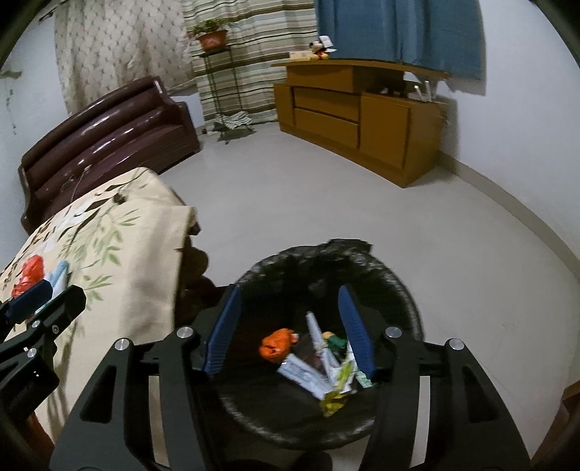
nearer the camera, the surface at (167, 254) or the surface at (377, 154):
surface at (167, 254)
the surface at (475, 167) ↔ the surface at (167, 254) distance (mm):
1675
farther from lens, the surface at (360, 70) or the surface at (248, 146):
surface at (248, 146)
